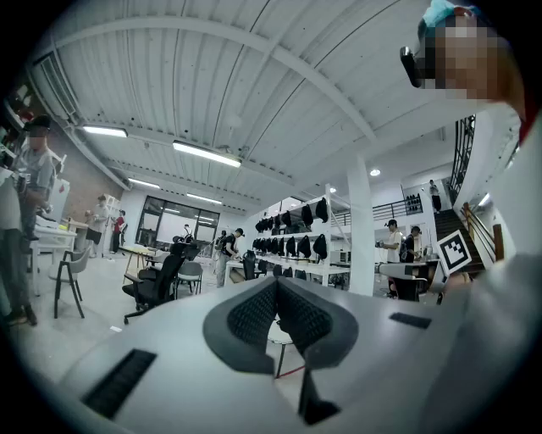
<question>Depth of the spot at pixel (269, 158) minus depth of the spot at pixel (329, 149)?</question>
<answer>0.43 m</answer>
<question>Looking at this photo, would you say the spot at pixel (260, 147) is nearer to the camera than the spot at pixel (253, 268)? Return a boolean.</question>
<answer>false</answer>
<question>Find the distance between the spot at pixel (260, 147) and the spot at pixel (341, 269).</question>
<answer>2.28 m</answer>
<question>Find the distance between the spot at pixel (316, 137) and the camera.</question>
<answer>1.80 m</answer>
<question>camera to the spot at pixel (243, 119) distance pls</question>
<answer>1.60 m</answer>
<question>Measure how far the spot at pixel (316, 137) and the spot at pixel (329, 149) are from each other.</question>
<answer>0.36 m</answer>
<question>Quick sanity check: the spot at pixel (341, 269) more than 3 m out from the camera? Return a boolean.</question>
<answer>false</answer>
